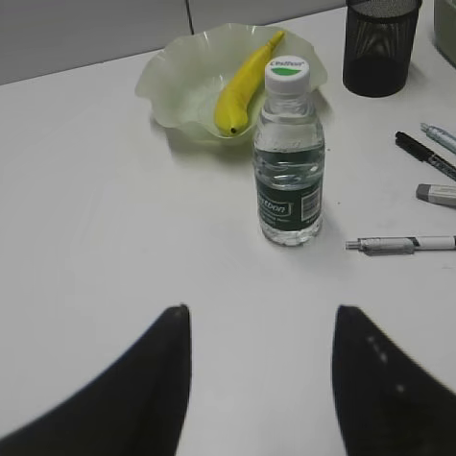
[INFO] estimated depth of the plate: 0.572 m
[INFO] estimated depth of the bottle: 0.357 m
[INFO] breadth of the bottle: 0.054 m
